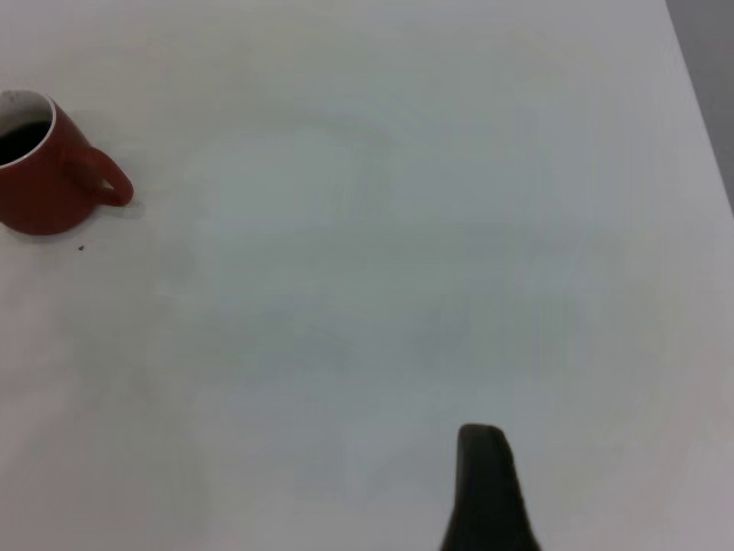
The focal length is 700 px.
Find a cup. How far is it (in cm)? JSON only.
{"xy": [54, 175], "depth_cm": 52.2}
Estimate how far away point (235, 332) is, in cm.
52.7
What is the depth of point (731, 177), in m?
0.728
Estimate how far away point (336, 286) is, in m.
0.545
